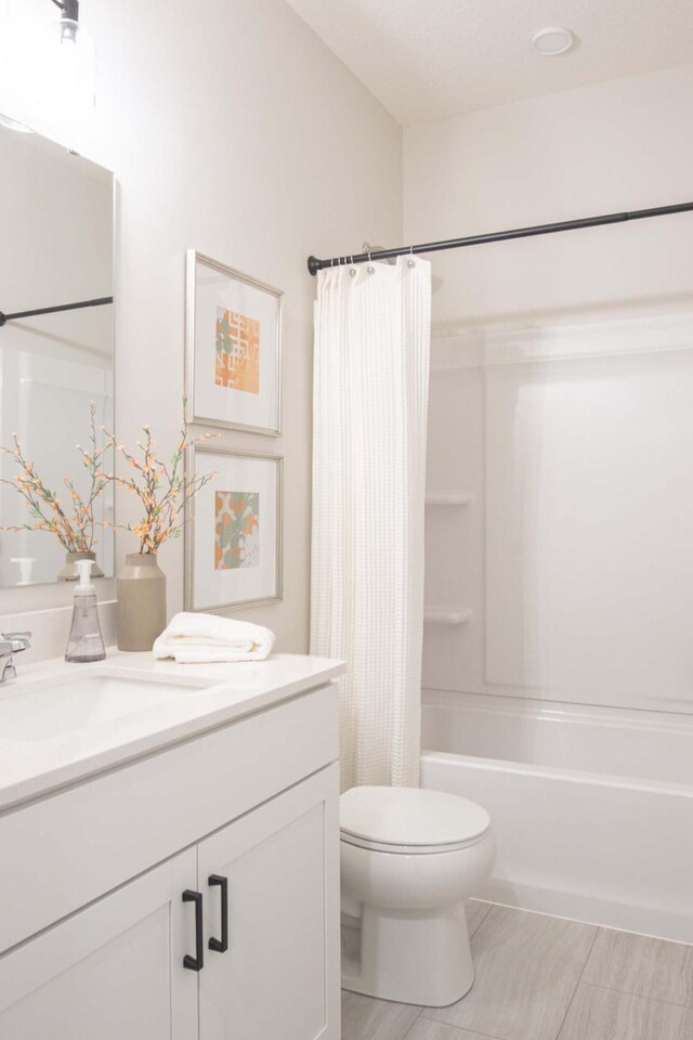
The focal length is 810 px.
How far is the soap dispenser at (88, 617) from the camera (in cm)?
154.5
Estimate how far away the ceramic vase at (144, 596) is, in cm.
167.9
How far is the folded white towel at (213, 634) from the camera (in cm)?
162.1
